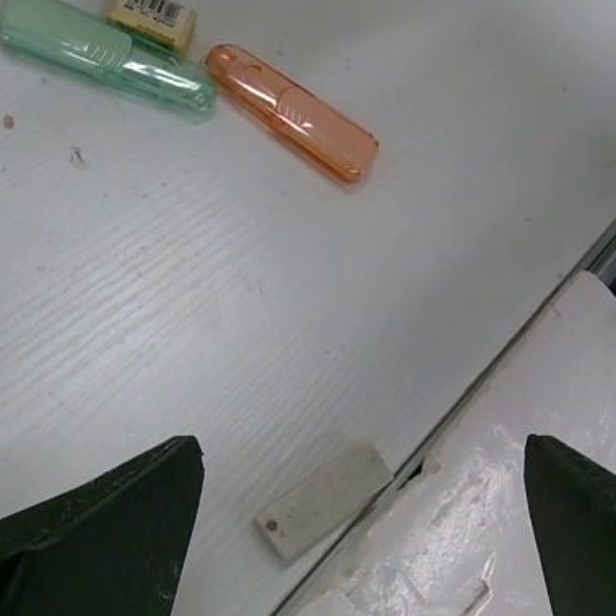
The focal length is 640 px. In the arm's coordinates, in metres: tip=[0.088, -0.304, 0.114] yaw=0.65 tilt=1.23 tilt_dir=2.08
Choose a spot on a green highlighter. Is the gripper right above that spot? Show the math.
Green highlighter: pixel (38, 25)
Where the gripper would land: (271, 501)
Error right in the picture ≈ -0.105 m
Error up in the picture ≈ 0.179 m
Picture right, in the arm's axes = (cos(yaw), sin(yaw)) = (cos(0.65), sin(0.65)) = (0.796, 0.605)
Picture up, in the arm's axes = (-sin(yaw), cos(yaw)) = (-0.605, 0.796)
Move = error right * picture right + error up * picture up = -0.105 * (0.796, 0.605) + 0.179 * (-0.605, 0.796) = (-0.192, 0.079) m
New position = tip + move = (0.088, -0.304) + (-0.192, 0.079) = (-0.104, -0.225) m
Distance to move = sqrt((-0.192)^2 + 0.079^2) = 0.208 m
Lined up (within 0.02 m)? 0.208 >= 0.02, so no
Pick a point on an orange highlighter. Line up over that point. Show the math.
Orange highlighter: pixel (304, 119)
Where the gripper would land: (271, 501)
Error right in the picture ≈ 0.004 m
Error up in the picture ≈ 0.167 m
Picture right, in the arm's axes = (cos(yaw), sin(yaw)) = (cos(0.65), sin(0.65)) = (0.796, 0.605)
Picture up, in the arm's axes = (-sin(yaw), cos(yaw)) = (-0.605, 0.796)
Move = error right * picture right + error up * picture up = 0.004 * (0.796, 0.605) + 0.167 * (-0.605, 0.796) = (-0.098, 0.135) m
New position = tip + move = (0.088, -0.304) + (-0.098, 0.135) = (-0.010, -0.169) m
Distance to move = sqrt((-0.098)^2 + 0.135^2) = 0.167 m
Already lined up (within 0.02 m)? 0.167 >= 0.02, so no
